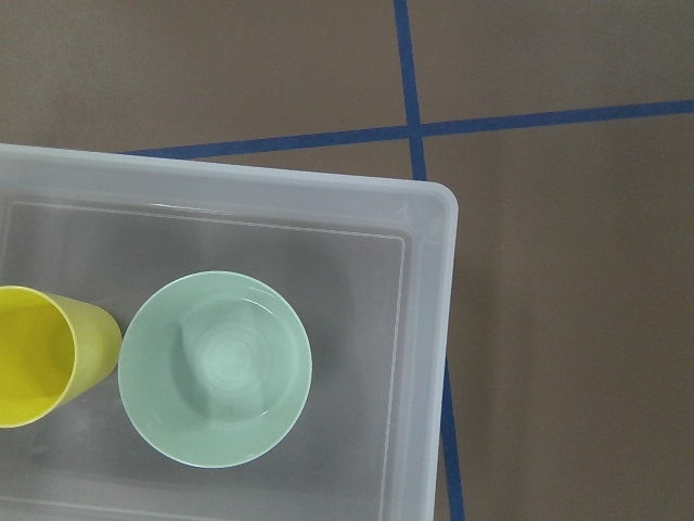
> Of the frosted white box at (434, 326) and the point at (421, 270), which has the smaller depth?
The frosted white box at (434, 326)
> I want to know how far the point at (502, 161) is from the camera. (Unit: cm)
37.0 cm
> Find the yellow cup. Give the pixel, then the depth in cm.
(42, 353), 34.2 cm
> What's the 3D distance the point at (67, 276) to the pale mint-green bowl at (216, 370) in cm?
12.9 cm
